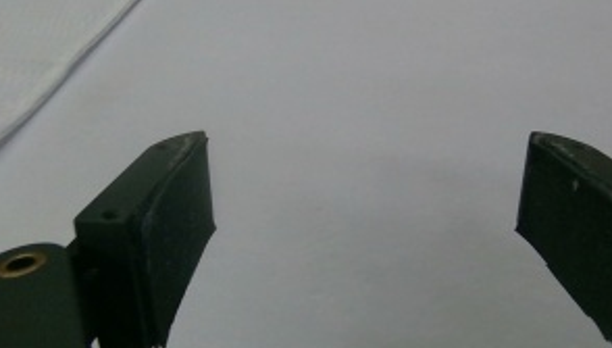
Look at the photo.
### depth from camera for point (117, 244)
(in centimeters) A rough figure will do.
7 centimeters

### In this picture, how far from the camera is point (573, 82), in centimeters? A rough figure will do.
20 centimeters

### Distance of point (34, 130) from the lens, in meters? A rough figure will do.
0.25 meters

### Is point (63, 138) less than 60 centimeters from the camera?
yes

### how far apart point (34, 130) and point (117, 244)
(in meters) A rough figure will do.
0.22 meters

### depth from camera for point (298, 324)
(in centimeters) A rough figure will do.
16 centimeters

